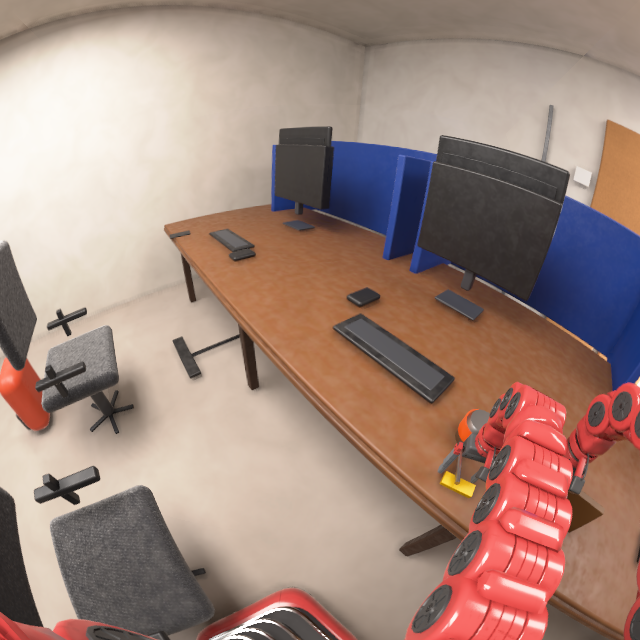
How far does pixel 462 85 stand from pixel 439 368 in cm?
297.1

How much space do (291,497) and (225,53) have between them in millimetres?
3513

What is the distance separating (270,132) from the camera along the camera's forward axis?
8.007 feet

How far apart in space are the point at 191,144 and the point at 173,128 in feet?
0.822

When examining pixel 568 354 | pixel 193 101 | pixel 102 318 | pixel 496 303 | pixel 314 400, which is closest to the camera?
pixel 314 400

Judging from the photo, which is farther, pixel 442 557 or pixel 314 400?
pixel 442 557

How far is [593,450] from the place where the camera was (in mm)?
232

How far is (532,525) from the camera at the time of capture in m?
0.131

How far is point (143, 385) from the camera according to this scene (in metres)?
1.581

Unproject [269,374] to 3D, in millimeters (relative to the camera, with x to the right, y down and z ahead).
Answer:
(-338, 364, 1794)

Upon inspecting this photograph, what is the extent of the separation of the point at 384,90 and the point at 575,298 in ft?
10.321

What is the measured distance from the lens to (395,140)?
9.060 ft

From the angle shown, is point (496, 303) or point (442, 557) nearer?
point (442, 557)

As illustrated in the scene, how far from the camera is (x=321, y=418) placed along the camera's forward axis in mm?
1540

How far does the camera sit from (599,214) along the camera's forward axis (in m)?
0.827

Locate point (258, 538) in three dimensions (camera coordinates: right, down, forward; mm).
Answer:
(-277, 985, 945)

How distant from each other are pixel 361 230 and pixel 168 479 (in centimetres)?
208.2

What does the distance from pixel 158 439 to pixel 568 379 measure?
208.0 centimetres

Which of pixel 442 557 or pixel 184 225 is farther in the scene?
pixel 184 225

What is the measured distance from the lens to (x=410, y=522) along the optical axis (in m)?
1.030

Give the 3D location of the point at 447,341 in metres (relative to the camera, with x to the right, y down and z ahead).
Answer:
(0.490, 0.083, 0.978)

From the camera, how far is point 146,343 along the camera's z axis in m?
1.916

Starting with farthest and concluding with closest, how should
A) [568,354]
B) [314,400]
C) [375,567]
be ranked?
[568,354] → [375,567] → [314,400]
